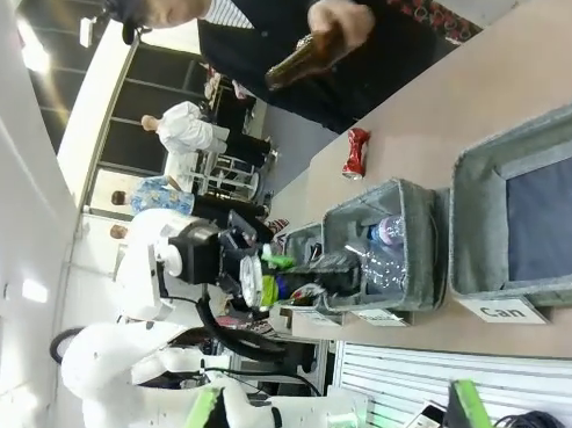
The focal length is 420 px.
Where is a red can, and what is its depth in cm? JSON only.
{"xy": [356, 151], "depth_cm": 101.8}
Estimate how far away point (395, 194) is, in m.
0.741
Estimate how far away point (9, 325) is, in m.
2.984
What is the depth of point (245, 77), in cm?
100.4
